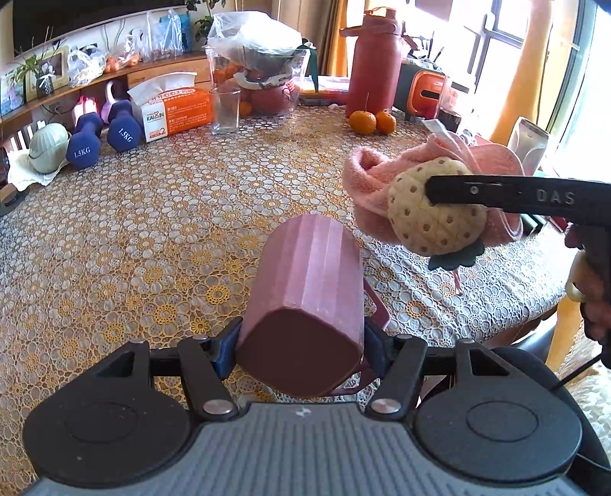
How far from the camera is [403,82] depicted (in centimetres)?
53.9

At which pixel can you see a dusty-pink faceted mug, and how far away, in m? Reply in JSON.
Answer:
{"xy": [306, 290], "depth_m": 0.111}

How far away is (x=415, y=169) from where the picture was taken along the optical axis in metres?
0.191

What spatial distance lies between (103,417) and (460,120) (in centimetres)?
61.6

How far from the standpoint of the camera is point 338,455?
4.6cm

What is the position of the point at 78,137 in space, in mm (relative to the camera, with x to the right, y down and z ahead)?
(-349, -182, 315)

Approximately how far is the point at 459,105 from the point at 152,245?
0.550 m

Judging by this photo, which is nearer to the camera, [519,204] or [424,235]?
[519,204]

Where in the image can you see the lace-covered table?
(153, 229)

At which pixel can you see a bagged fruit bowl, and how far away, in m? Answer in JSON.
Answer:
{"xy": [263, 65], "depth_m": 0.435}

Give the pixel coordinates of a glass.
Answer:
(225,110)

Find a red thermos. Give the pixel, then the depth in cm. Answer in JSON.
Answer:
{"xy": [376, 62], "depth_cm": 44.0}

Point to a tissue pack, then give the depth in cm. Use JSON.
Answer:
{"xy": [176, 110], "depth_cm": 40.2}

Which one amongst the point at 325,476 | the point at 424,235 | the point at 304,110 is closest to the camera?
the point at 325,476

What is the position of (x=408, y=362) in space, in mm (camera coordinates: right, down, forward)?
(32, 33, 78)

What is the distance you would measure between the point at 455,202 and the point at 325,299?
0.118 meters

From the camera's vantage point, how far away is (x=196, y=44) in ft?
4.309

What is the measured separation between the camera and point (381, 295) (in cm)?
24.1

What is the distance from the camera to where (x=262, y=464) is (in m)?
0.043

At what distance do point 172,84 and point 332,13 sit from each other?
51.86 inches

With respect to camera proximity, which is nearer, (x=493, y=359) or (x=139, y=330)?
(x=493, y=359)

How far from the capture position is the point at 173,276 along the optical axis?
0.765ft

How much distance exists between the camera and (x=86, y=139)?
1.067ft
